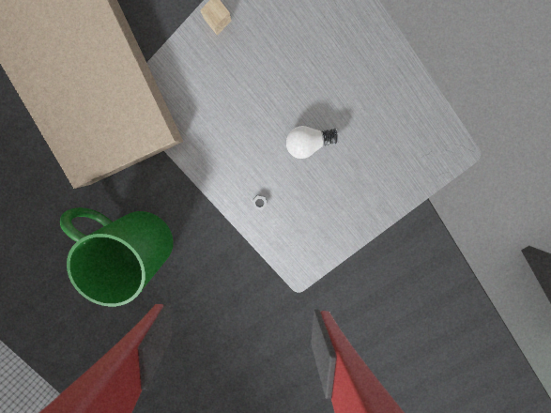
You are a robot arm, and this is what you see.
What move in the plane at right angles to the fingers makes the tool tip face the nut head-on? Needs 8 millimeters to the right and 11 millimeters up to point at the nut.
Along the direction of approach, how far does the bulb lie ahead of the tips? Close to 196 millimeters.
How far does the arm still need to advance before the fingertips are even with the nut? Roughly 224 millimeters.
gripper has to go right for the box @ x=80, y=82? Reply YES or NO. NO
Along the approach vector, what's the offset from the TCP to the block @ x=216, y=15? Still 206 millimeters.
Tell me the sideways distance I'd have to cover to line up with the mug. I'd say 169 millimeters to the left.
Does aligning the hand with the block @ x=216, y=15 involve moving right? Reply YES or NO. NO
